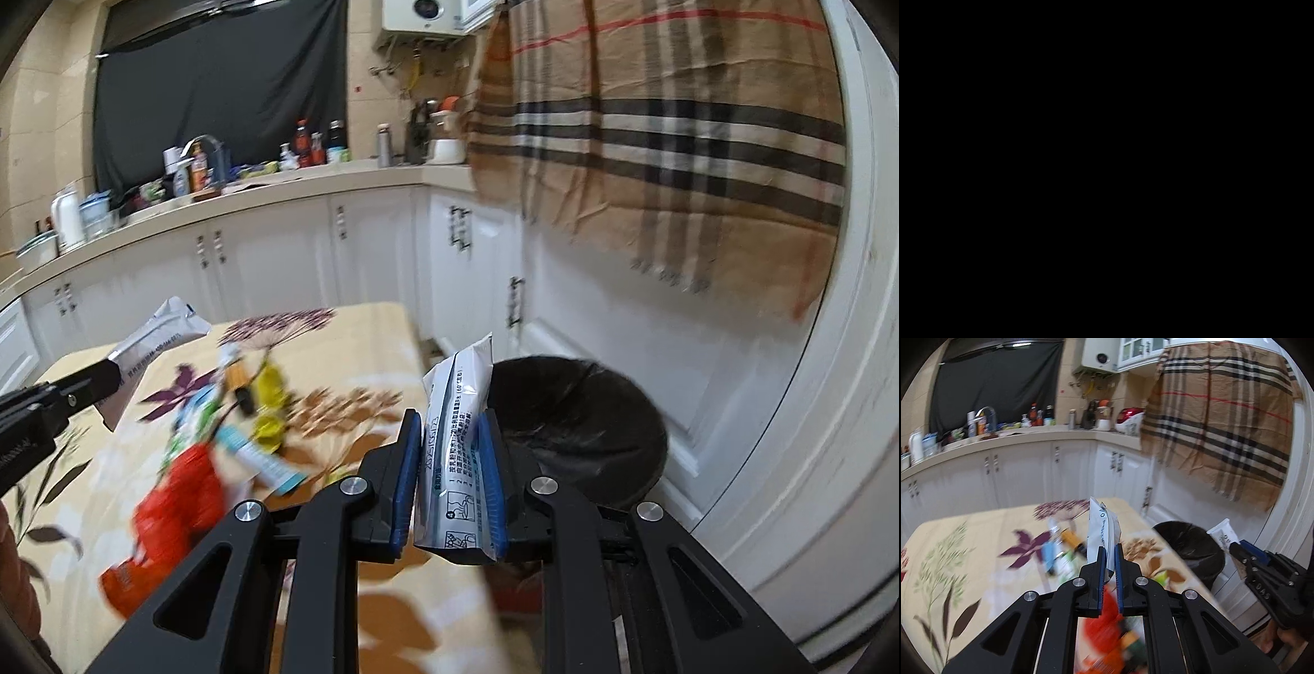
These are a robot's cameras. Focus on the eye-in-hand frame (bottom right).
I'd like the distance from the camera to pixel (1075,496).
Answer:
128.4 cm
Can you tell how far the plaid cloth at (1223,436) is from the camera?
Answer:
35.6 cm
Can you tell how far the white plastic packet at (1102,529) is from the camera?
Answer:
13.4 cm
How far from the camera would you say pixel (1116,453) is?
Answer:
94.7 cm
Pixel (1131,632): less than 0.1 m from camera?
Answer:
nope
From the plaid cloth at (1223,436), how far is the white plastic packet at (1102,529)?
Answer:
49.1 cm
